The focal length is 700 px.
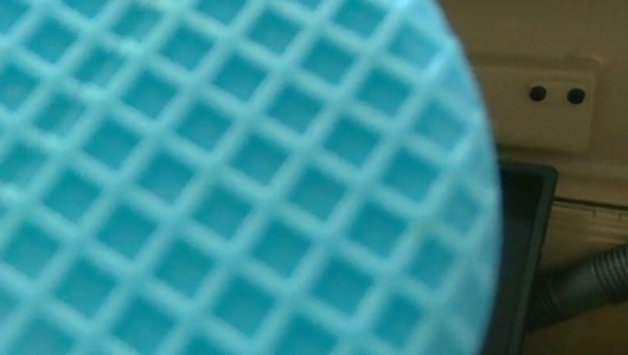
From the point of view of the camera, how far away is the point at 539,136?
0.626m

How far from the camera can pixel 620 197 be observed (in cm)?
64.3

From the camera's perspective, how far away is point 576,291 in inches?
24.67

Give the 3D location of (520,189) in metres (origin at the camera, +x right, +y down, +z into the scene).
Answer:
(0.177, 0.012, 0.638)

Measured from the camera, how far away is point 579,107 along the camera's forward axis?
0.600m

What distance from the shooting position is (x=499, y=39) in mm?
590

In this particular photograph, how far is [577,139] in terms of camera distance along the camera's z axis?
0.618 m

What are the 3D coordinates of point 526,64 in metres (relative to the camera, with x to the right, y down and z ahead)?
(0.168, -0.090, 0.596)

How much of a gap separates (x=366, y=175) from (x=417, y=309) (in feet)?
0.037

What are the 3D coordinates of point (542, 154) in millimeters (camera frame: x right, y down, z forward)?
(194, -19, 636)

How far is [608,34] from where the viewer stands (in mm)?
557

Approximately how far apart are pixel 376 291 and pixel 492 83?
0.585 m

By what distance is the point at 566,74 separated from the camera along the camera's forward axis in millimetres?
587

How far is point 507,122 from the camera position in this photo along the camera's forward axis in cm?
63.1
